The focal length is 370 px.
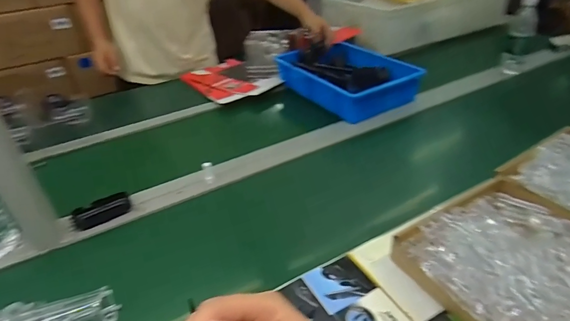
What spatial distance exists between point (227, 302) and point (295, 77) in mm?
1024

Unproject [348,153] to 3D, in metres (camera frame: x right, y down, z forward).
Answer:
(0.226, -0.026, 1.296)

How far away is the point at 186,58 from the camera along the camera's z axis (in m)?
1.416

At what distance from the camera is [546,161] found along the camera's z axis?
0.659 m

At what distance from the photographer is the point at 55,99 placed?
1.085 meters

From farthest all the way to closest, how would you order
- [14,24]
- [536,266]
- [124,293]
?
[14,24], [124,293], [536,266]

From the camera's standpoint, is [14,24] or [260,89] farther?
[14,24]

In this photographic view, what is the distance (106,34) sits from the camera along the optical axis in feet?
4.548

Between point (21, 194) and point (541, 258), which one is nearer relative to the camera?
point (541, 258)

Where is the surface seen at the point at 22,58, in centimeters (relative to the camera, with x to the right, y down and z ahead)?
(-116.0, -44.9, 161.2)

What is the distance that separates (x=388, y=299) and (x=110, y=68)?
1239 millimetres

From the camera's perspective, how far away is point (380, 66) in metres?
1.081

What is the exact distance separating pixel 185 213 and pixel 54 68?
1244 millimetres

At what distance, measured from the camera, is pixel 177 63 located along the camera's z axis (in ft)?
4.621

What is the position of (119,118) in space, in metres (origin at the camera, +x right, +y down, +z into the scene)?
(-0.654, -0.167, 1.440)

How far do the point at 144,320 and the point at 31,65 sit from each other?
1.366 metres

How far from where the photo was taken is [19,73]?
163.5 centimetres

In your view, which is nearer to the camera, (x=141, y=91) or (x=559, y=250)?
(x=559, y=250)

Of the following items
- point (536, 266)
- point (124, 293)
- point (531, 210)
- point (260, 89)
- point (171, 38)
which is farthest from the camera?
point (171, 38)

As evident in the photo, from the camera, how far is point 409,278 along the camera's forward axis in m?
0.566

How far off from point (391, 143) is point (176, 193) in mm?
1074

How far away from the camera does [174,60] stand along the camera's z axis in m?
1.399

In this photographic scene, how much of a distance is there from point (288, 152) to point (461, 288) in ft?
1.741
